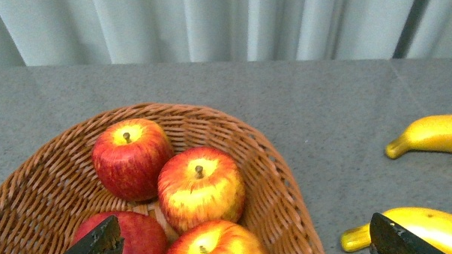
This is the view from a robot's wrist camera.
The apple basket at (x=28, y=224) is how far from the camera? Measure in mm. Return JSON. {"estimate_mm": 244}
The banana at (x=429, y=134) is how far from the camera? Measure in mm. Return JSON. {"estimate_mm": 320}
For alignment with the apple basket, how should the TCP move sideways and vertically in the tool frame? Measure in mm. Return JSON. Count right and up as positive. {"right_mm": -160, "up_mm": -101}
